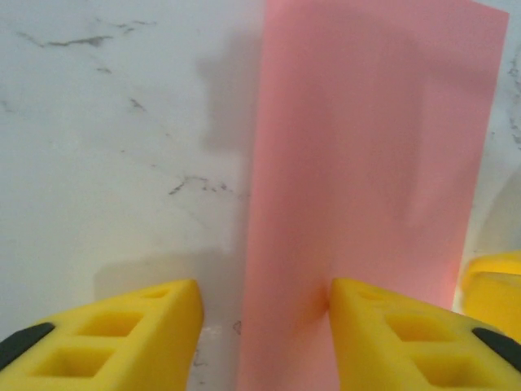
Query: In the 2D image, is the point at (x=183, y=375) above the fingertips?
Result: No.
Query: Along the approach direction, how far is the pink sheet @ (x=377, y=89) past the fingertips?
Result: 3.3 cm.
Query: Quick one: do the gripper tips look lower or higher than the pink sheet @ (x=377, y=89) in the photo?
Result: Lower.
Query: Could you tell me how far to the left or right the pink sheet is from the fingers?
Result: 3.5 cm right.
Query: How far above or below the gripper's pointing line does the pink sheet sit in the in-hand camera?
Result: 5.3 cm up.
